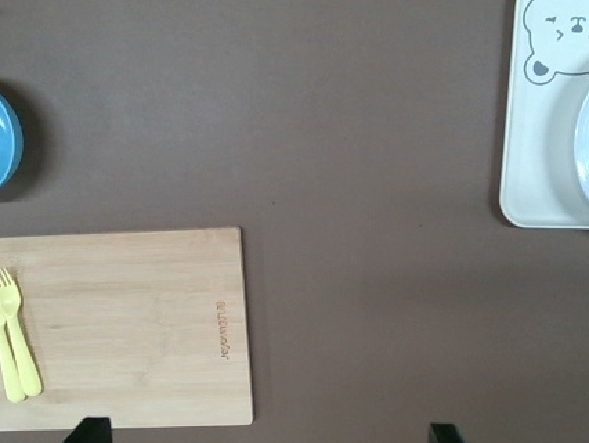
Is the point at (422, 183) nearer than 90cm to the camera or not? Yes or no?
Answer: Yes.
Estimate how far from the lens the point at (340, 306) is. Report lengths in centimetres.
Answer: 62.1
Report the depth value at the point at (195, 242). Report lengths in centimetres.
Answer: 60.1
